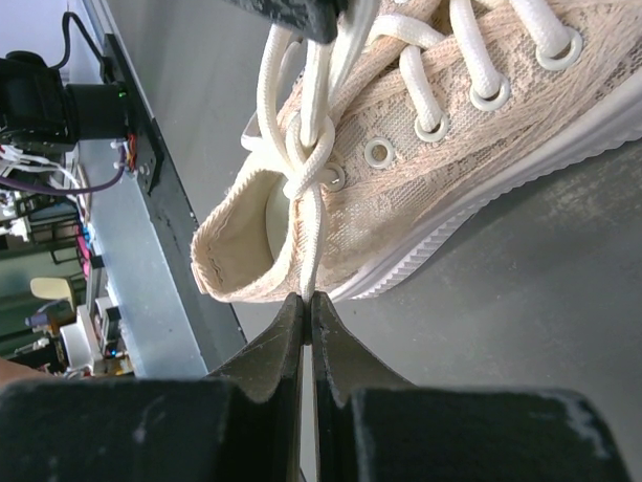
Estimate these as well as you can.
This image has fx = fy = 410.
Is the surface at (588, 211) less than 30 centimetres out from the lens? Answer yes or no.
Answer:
Yes
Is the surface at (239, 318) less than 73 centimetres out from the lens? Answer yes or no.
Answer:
Yes
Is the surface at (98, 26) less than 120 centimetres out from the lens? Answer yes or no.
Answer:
Yes
